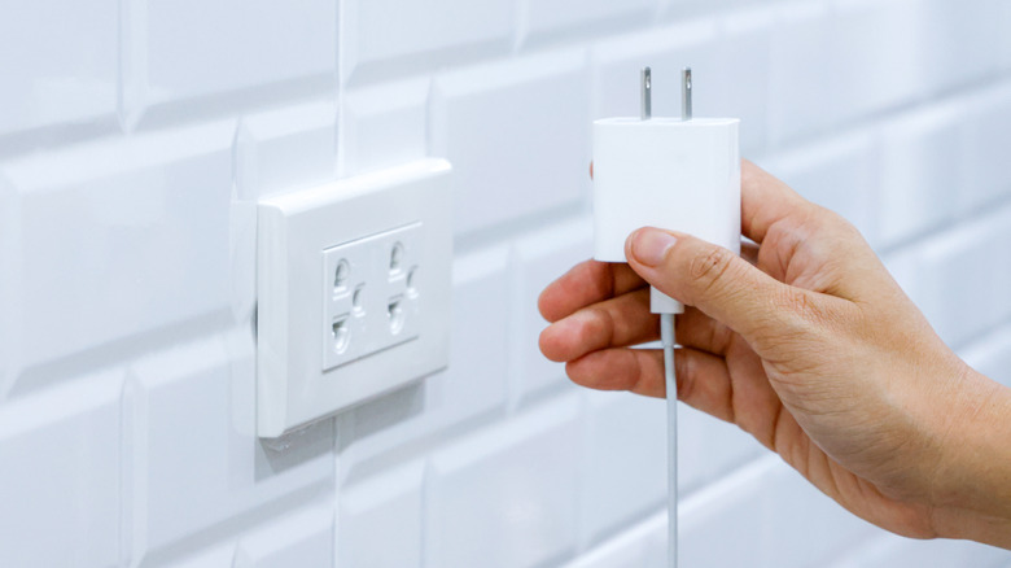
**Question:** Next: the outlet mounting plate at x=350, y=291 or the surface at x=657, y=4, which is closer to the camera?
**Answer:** The outlet mounting plate at x=350, y=291

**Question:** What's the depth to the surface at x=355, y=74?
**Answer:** About 64.5 centimetres

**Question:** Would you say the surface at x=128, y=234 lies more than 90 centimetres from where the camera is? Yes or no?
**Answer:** No

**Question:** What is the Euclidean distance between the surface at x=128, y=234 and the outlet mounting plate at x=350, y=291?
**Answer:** About 8.4 centimetres

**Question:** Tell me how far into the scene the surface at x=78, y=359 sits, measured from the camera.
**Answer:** About 57.8 centimetres

